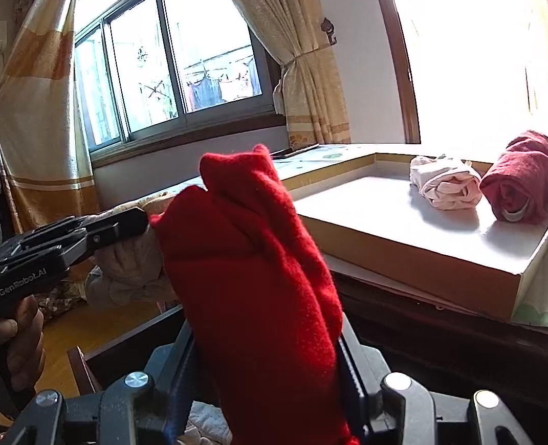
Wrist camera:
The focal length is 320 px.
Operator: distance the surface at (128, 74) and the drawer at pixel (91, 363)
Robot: About 1970 mm apart.
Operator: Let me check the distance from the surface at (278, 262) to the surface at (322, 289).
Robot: Just about 19 mm.
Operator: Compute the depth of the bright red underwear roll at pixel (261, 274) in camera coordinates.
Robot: That's 100 mm.
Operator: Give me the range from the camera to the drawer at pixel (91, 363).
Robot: Depth: 262 mm.
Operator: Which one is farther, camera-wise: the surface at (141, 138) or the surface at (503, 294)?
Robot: The surface at (141, 138) is more distant.
